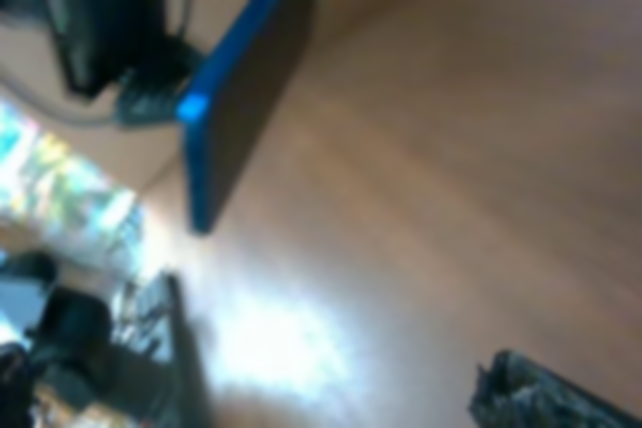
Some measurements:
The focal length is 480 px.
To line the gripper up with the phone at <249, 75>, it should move 6 mm to the left and 38 mm up.
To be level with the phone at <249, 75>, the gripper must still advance 111 mm.
